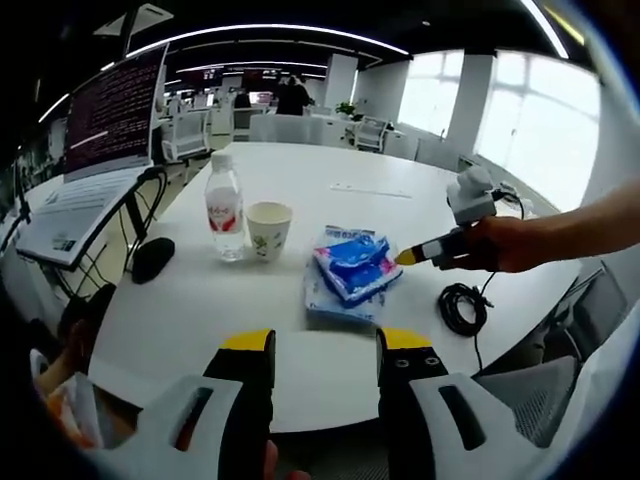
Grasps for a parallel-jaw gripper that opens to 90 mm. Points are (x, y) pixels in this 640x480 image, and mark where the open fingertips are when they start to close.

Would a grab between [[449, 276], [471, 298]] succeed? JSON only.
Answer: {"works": false, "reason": "finger_hits_object"}

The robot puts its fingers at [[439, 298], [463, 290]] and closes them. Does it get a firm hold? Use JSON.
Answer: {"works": false, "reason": "too_narrow"}

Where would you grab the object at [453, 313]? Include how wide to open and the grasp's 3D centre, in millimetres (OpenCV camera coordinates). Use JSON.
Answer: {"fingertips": [[441, 284], [461, 303]], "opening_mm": 55, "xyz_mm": [232, 103, 331]}

